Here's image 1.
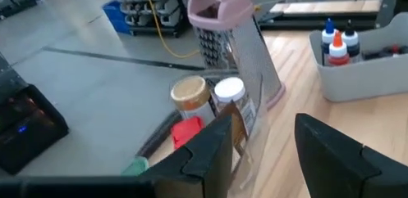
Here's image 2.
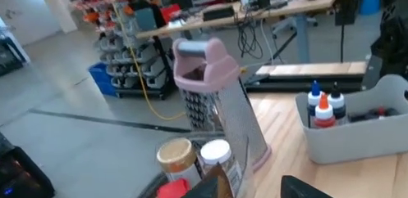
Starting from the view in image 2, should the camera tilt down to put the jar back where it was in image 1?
yes

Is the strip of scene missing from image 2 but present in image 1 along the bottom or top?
bottom

